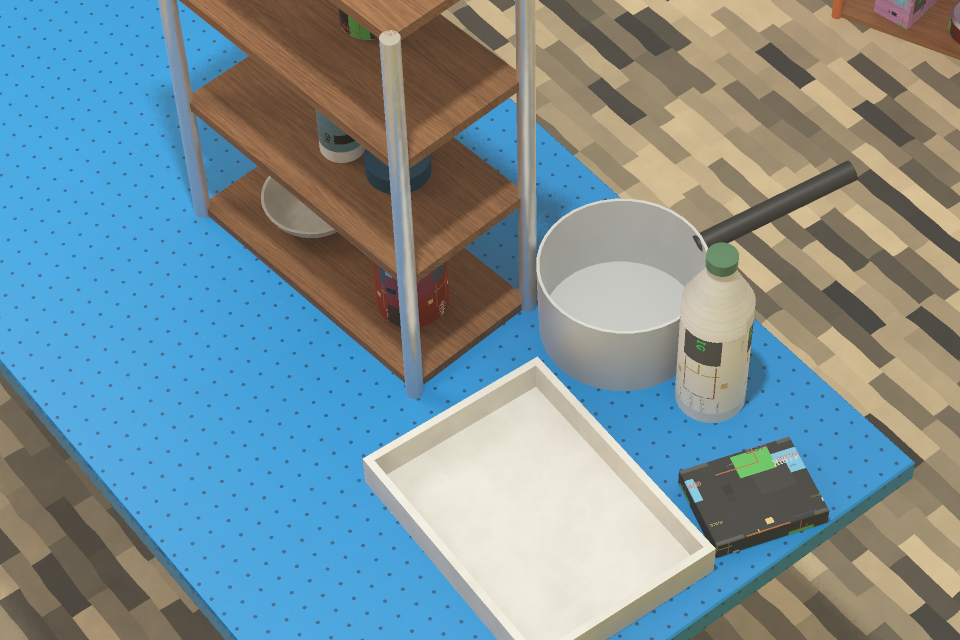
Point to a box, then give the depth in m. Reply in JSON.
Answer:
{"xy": [753, 497], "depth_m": 2.283}

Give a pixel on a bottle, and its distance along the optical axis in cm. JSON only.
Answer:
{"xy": [715, 339], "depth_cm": 226.0}

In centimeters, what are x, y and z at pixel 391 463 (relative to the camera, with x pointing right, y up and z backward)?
(-8.4, -13.7, -232.1)

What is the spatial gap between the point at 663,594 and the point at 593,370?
25.5cm

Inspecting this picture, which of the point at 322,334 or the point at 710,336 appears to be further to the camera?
the point at 322,334

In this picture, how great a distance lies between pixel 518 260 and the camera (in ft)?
8.186

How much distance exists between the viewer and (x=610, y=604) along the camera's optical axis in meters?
2.235

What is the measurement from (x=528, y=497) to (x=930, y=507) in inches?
38.11

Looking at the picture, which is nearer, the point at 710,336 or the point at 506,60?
the point at 710,336

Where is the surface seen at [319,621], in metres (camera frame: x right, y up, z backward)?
(-0.147, -0.276, -2.234)

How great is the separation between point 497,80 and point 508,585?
46.4 centimetres

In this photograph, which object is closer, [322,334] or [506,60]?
[322,334]

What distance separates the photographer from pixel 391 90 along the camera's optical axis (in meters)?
2.047

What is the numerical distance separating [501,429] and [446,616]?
0.214m

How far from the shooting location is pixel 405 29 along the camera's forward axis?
6.626ft

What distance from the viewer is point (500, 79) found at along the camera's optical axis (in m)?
2.198

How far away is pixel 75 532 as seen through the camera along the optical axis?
10.239 ft

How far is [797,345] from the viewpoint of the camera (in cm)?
328.3

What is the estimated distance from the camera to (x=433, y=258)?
2277 mm
